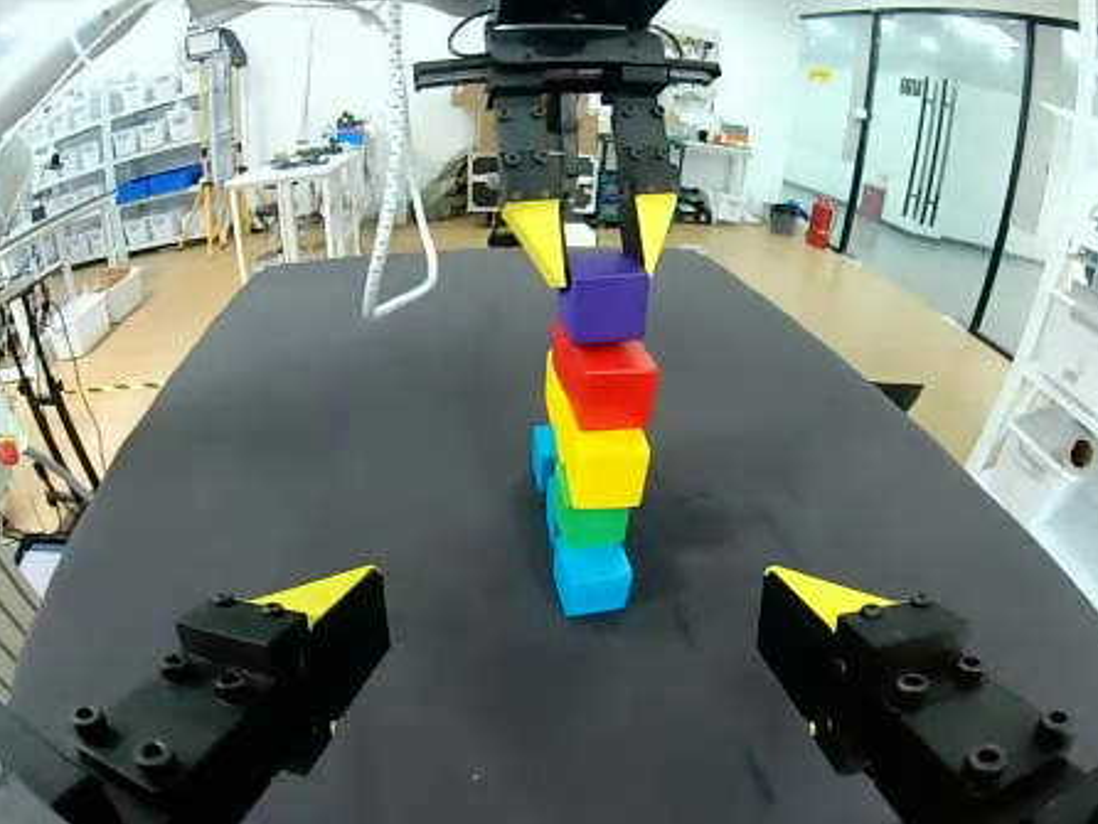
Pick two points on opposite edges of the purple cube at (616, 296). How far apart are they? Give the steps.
Physical span: about 3.5 cm
Edge pixels: (560, 296), (648, 296)
Apparent span = 648 - 560 = 88 px
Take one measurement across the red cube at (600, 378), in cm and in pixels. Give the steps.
Physical span: about 3.6 cm
Edge pixels: (589, 428), (609, 344)
Apparent span = sqrt((609 - 589)^2 + (428 - 344)^2) = 86 px
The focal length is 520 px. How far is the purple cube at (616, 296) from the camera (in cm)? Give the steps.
Distance = focal length * physical span / apparent span = 520 * 3.5 / 88 = 20.7 cm
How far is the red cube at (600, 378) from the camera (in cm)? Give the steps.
Distance = focal length * physical span / apparent span = 520 * 3.6 / 86 = 21.8 cm
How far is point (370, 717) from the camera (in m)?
0.175
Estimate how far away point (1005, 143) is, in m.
2.345
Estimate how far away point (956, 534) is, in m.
0.288
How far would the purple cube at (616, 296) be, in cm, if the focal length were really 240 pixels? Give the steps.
Distance = focal length * physical span / apparent span = 240 * 3.5 / 88 = 9.5 cm
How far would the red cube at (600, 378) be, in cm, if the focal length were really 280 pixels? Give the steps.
Distance = focal length * physical span / apparent span = 280 * 3.6 / 86 = 11.7 cm
